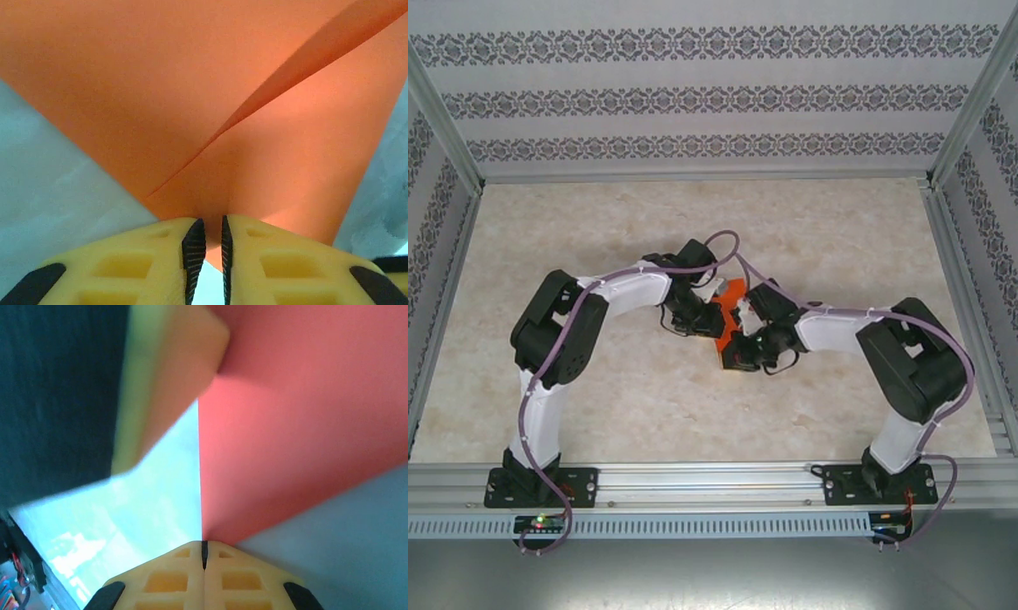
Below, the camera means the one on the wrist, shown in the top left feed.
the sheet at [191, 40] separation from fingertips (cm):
5.2
